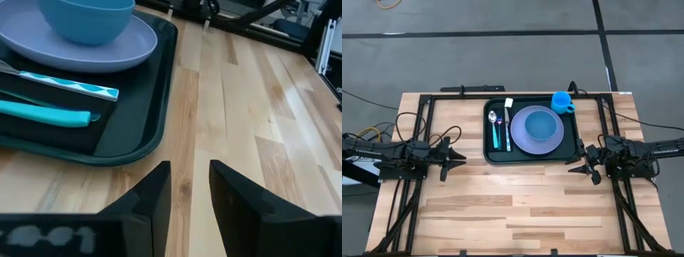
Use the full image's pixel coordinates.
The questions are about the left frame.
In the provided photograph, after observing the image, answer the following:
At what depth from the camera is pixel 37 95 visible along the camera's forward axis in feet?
0.831

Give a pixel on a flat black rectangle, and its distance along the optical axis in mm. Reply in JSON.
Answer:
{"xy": [28, 128], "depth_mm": 217}

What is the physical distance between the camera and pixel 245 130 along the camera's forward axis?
326 mm

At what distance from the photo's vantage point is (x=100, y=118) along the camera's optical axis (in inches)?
9.84

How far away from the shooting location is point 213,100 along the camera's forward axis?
36.6 cm

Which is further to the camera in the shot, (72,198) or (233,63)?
(233,63)

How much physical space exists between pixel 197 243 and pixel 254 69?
1.381 ft

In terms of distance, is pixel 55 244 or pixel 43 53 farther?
pixel 43 53

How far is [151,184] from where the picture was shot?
7.8 centimetres

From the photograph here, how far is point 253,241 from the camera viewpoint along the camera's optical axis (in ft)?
0.211

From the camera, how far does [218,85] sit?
410 millimetres

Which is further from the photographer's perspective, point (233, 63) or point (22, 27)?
point (233, 63)

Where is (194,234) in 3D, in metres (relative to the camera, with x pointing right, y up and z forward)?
(0.020, -0.087, 0.189)

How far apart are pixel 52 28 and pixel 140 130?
20.7cm

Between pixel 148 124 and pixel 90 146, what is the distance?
0.071m

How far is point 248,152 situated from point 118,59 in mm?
229

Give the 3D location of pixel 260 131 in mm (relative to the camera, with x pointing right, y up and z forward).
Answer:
(131, -4, 336)

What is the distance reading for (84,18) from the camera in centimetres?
29.1
